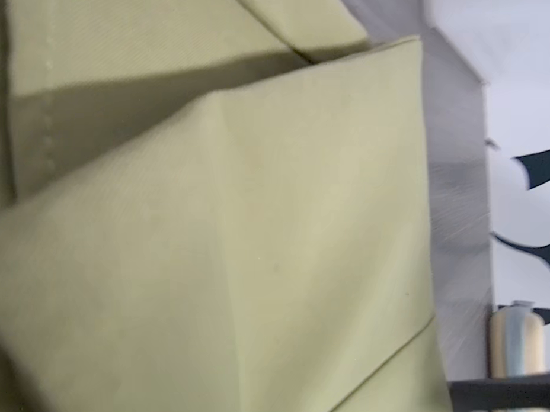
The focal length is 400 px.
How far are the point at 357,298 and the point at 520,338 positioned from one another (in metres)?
0.42

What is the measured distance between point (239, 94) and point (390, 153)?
0.09 metres

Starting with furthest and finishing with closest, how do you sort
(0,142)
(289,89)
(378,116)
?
(378,116) > (289,89) > (0,142)

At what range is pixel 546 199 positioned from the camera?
580 millimetres

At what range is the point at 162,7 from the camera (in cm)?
8.2

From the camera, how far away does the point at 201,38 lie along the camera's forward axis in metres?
0.09

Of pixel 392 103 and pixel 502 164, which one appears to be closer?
pixel 392 103

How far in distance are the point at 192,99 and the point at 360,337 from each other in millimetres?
99

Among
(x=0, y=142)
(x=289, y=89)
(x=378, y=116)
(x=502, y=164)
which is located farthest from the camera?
(x=502, y=164)

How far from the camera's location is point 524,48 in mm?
339

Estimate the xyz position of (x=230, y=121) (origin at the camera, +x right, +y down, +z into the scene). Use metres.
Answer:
(-0.010, -0.017, 0.090)

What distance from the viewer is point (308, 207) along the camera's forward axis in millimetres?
120

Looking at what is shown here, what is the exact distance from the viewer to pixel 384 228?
0.16 m

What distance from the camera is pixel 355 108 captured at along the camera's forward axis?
142mm

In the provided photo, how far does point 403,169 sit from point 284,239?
0.287 ft

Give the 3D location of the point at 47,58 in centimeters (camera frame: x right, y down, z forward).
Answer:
(-3.9, -2.3, 6.3)

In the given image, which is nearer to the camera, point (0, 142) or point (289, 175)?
point (0, 142)

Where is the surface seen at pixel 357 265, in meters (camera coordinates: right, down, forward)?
(0.027, 0.020, 0.144)

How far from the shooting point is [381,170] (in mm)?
160

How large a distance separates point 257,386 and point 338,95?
3.33 inches

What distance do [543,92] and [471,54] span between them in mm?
273

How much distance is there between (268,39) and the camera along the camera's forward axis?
11.5 cm

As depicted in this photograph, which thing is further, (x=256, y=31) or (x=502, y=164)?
(x=502, y=164)
